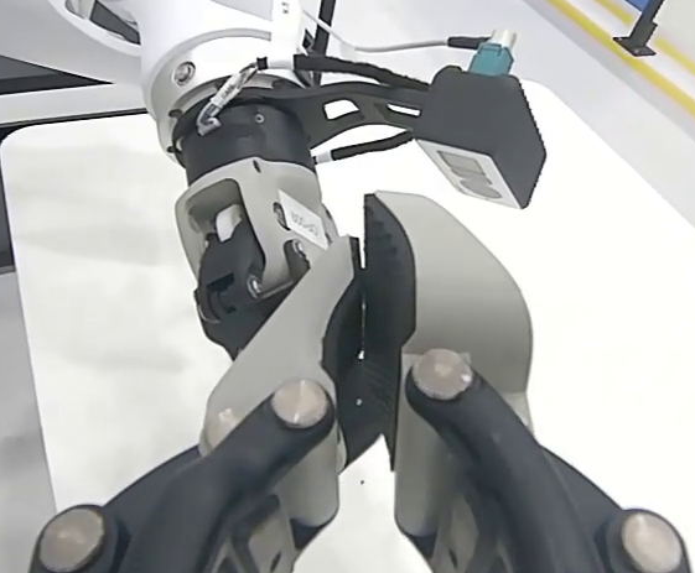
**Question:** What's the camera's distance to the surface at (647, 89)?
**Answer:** about 1.765 m

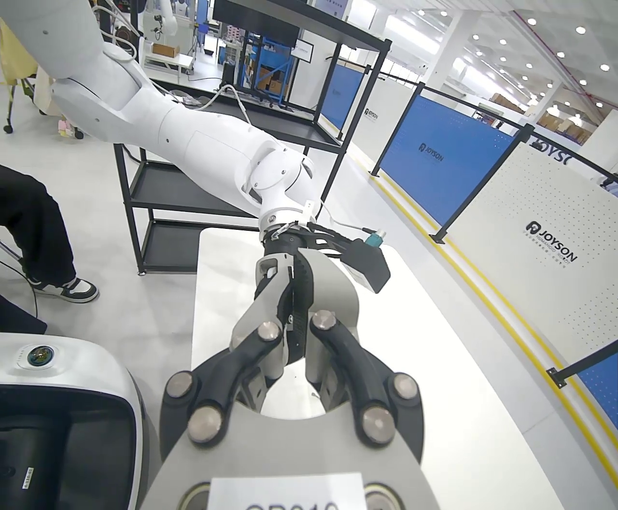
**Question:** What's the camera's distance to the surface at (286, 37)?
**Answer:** about 2.206 m

